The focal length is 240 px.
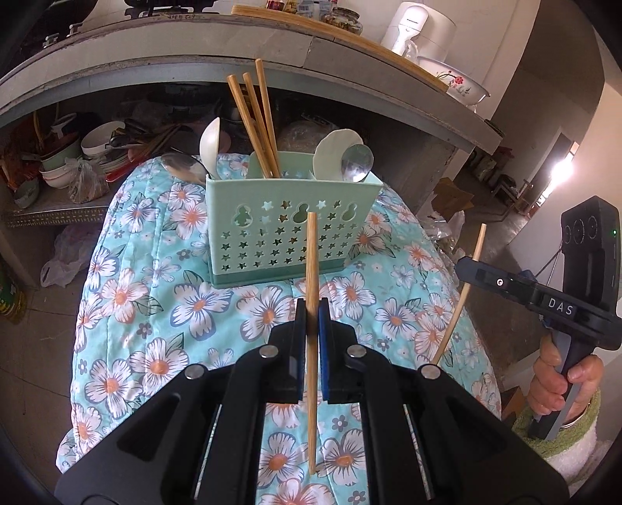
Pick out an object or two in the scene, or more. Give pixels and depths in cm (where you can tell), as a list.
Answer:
- floral quilted cloth (156, 311): 21.2 cm
- wooden chopstick (311, 279): 12.4 cm
- grey shelf (156, 65)
- mint-green utensil caddy (292, 233): 25.3 cm

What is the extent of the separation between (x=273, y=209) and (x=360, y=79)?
285 millimetres

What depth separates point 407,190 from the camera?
63.8 centimetres

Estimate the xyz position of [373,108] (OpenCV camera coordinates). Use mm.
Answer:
(121, -275, 404)

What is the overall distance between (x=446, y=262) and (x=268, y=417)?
116.8 centimetres

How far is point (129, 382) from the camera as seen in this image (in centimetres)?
15.5

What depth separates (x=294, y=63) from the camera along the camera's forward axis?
10.81 inches

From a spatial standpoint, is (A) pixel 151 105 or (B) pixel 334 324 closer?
(B) pixel 334 324

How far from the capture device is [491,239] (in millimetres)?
1940

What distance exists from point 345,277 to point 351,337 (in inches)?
9.18

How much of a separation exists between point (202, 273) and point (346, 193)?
0.190 metres

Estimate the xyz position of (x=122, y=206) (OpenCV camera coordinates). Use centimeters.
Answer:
(-30.1, -6.4, 28.6)

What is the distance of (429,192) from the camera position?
0.672 meters

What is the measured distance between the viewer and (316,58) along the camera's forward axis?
27.5 cm

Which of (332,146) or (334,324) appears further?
(332,146)

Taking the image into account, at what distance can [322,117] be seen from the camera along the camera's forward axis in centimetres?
59.9

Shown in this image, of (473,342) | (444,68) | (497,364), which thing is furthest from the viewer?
(497,364)

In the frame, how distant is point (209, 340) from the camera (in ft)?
0.714
